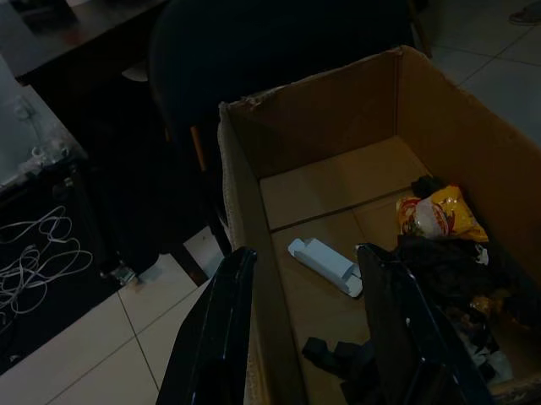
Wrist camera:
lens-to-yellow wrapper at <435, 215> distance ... 43.2 cm
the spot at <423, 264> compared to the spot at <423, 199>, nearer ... the spot at <423, 264>
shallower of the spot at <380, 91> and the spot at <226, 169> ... the spot at <226, 169>
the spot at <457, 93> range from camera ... 41.5 cm
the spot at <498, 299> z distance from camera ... 37.4 cm
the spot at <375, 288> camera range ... 9.5 cm
